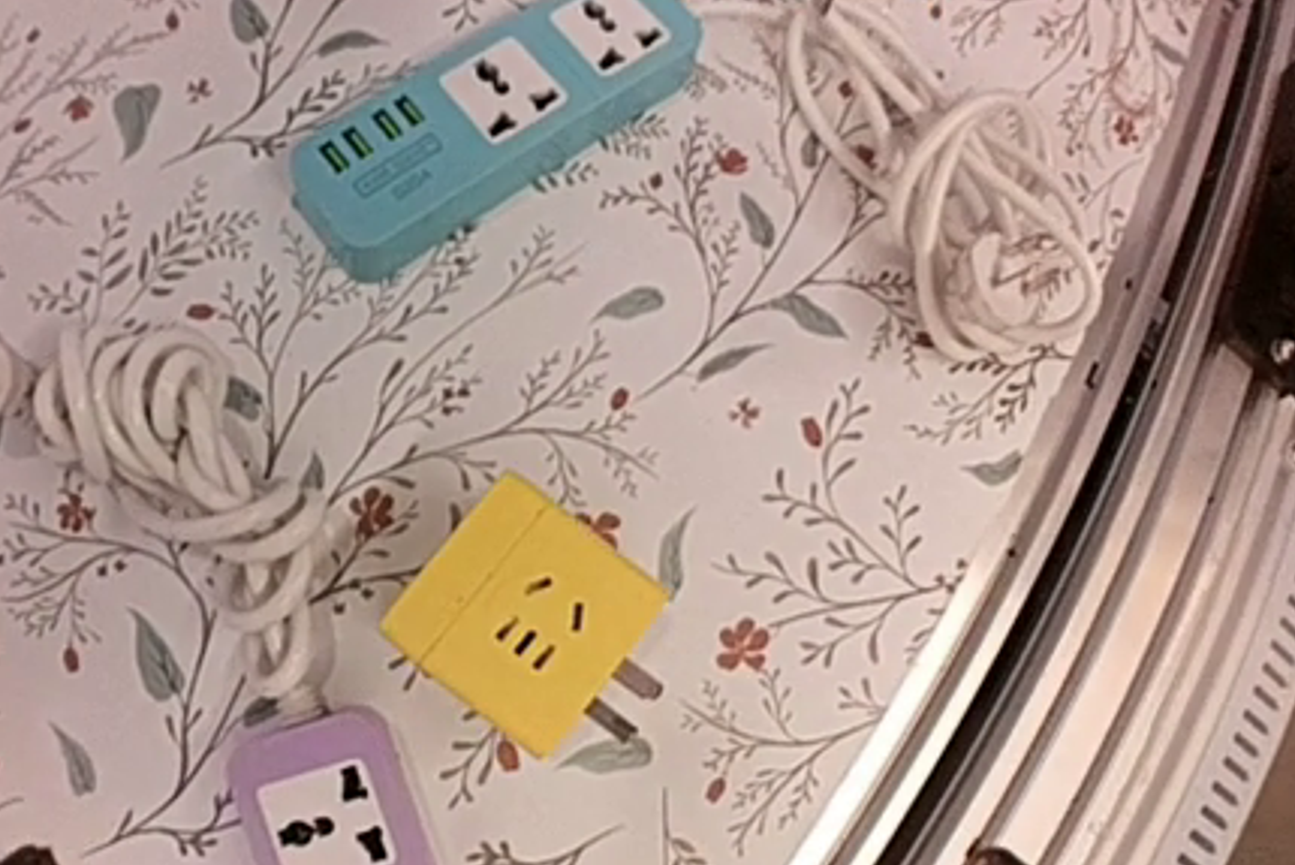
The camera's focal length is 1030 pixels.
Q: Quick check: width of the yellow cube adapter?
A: 5.8cm
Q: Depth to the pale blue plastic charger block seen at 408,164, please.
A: 33.9cm
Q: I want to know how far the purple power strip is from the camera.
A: 27.9cm
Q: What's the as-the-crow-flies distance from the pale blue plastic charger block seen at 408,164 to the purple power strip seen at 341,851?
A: 22.0cm
